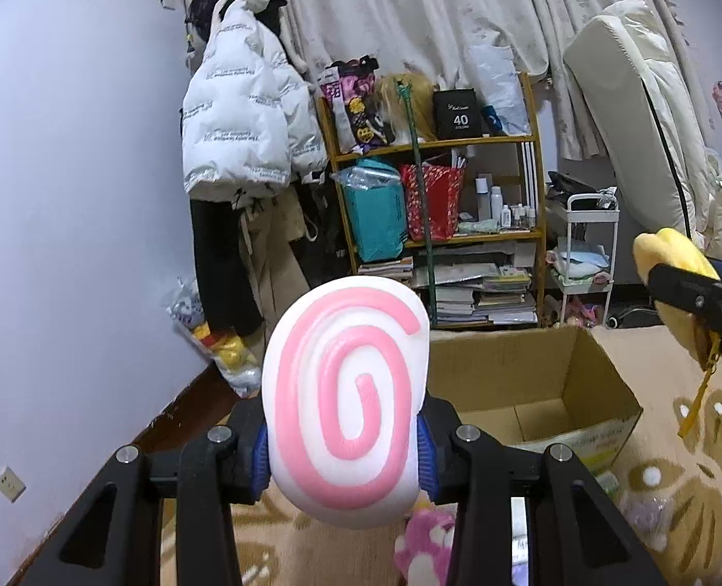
How far does the camera sit from point column 337, row 113, in mm?
about 893 mm
How far do you reckon point column 152, row 434 is from point column 421, row 271, in mm?
about 1137 mm
Camera-to-point column 152, row 434 range, in mm?
about 874 mm
the camera and point column 461, row 265 less than 500 mm apart? Answer yes or no.
no
